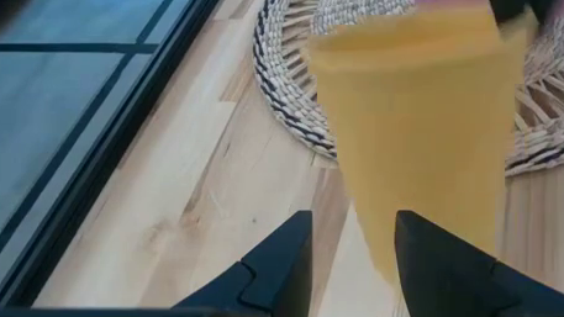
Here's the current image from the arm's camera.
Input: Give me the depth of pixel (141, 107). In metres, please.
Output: 0.41 m
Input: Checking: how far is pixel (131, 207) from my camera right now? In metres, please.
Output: 0.35 m
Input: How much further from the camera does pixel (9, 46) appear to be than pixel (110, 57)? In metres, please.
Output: 0.49 m
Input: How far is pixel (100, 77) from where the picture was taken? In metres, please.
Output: 2.14 m
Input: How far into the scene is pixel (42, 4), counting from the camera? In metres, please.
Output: 2.90 m
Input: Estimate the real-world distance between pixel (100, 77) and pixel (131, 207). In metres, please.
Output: 2.01 m
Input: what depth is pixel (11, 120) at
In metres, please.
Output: 2.19 m
